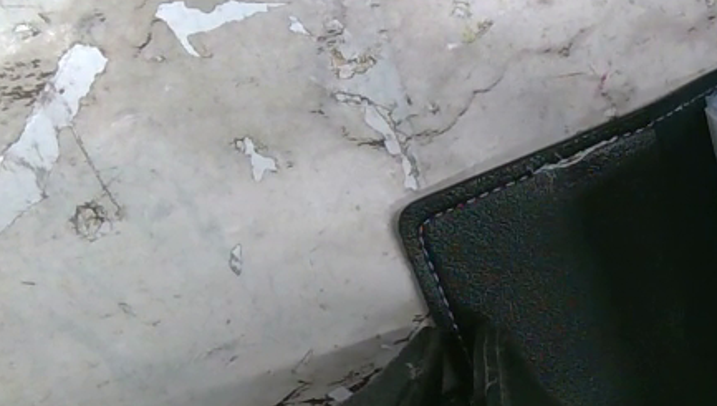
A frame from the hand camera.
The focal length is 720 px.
Give me the range from the camera to the point at (555, 345).
A) 0.15 m
B) 0.28 m
A
What's the distance to the point at (297, 280) from the camera position?
A) 0.14 m
B) 0.04 m
C) 0.07 m
A
How much distance separates the camera from the point at (673, 140)?
A) 0.11 m
B) 0.22 m
C) 0.32 m
D) 0.15 m
D
the depth at the point at (474, 123)?
A) 0.32 m
B) 0.15 m
C) 0.07 m
D) 0.68 m
B
